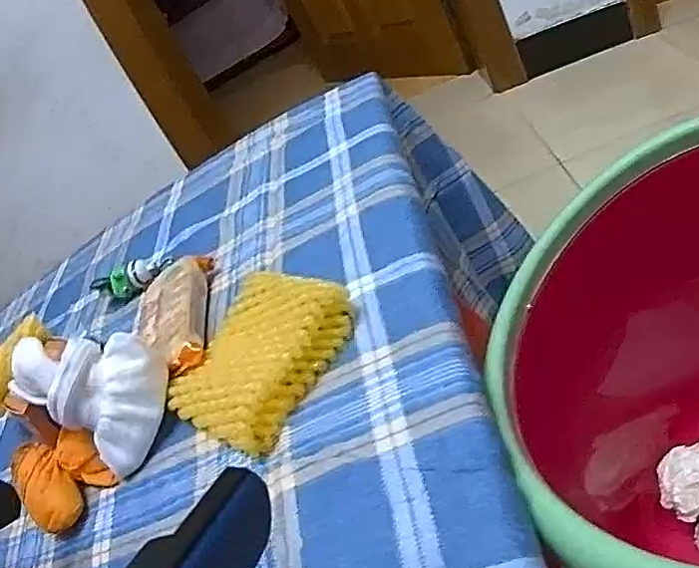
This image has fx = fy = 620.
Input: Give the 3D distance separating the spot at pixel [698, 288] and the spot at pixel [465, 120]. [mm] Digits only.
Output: 1396
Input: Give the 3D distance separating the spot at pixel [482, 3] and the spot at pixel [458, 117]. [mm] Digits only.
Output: 333
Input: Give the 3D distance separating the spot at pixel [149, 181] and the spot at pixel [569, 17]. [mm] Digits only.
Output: 1300
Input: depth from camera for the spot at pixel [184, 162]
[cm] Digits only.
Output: 173.2
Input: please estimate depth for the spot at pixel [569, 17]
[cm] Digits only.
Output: 152.8
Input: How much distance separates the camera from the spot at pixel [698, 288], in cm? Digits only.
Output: 31.0
